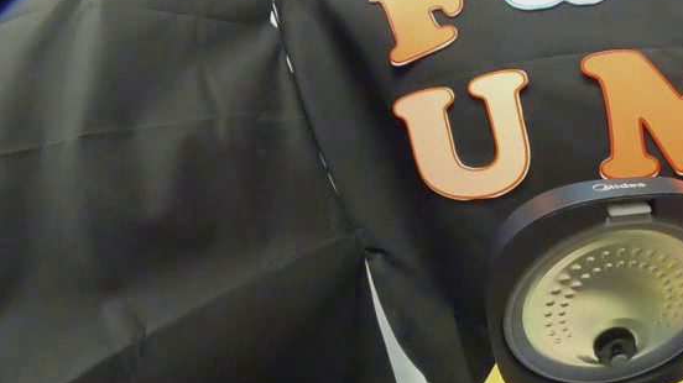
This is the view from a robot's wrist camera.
Operator: Is the surface at 668,73 farther from the camera than the surface at 501,276? Write 1 for yes and 0 for no.
Robot: 1
Operator: Taking the surface at 496,294 as the reference, how far behind it is the surface at 371,289 in depth (cm)?
Robot: 80.8 cm
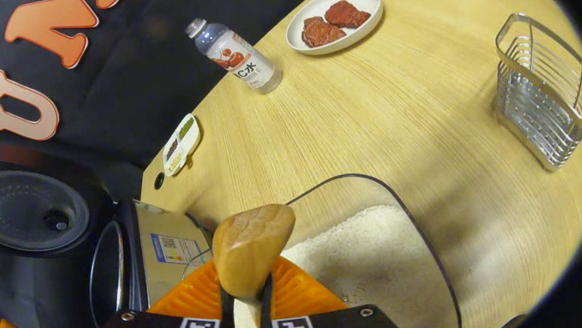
Operator: Is the surface at 136,164 farther from the camera than the surface at 112,37? Write 1 for yes and 0 for no.
Robot: 1
Operator: Taking the surface at 310,178 as the reference, how far behind it is the surface at 158,3 in depth (cm)?
Robot: 8.8 cm
